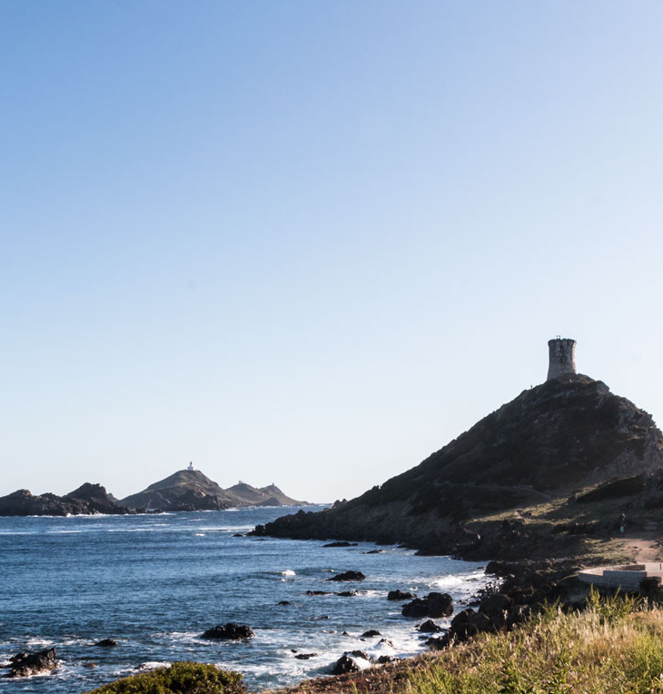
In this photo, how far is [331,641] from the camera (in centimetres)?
3302

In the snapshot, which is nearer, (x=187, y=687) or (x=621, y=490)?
(x=187, y=687)

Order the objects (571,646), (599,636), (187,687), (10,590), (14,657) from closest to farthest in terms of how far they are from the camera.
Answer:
(571,646)
(599,636)
(187,687)
(14,657)
(10,590)

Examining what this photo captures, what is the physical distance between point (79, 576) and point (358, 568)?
26.1 metres

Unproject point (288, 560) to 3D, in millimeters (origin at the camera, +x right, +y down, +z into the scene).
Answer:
(-4848, 24427, 77649)

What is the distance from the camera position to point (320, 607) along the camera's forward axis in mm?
43964

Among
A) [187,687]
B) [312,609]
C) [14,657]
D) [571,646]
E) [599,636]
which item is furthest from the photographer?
[312,609]

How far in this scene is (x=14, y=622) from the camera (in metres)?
40.7

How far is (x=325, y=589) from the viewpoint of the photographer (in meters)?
51.7

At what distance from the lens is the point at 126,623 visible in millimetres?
39091

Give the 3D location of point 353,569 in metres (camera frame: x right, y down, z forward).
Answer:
(2.23, 21.95, 66.85)

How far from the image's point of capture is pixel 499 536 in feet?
234

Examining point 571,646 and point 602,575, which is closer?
point 571,646

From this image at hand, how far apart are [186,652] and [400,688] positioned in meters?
21.7

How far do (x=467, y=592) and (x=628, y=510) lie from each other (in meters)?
23.2

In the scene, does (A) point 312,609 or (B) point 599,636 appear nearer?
(B) point 599,636

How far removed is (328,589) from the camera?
52.3m

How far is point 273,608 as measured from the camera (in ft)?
145

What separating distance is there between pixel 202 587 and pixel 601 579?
113ft

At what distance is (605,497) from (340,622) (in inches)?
1753

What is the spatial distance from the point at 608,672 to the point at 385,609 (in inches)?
1453

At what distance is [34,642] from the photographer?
114 feet

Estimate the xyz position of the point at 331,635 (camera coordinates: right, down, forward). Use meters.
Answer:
(0.04, 14.85, 34.75)
